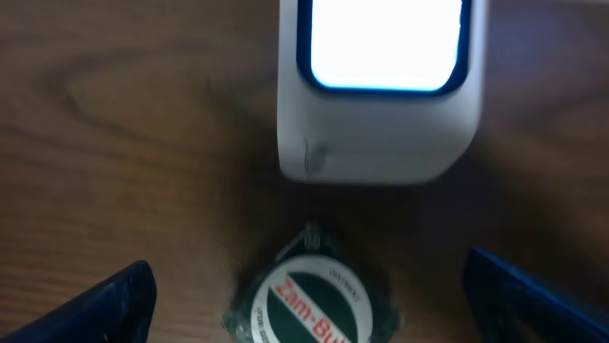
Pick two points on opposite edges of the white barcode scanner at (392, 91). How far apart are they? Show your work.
True size ≈ 8.3 cm
Edge pixels: (278, 91), (481, 91)
Size in pixels = 481 - 278 = 203 px
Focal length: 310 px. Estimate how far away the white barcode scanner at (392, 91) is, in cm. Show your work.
Depth = focal length × true size / size in pixels = 310 × 8.3 / 203 = 12.7 cm
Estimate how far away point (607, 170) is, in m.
0.187
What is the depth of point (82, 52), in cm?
20.2
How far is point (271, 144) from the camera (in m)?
0.187
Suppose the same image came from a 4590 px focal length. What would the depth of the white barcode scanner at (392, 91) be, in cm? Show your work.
Depth = focal length × true size / size in pixels = 4590 × 8.3 / 203 = 187.7 cm
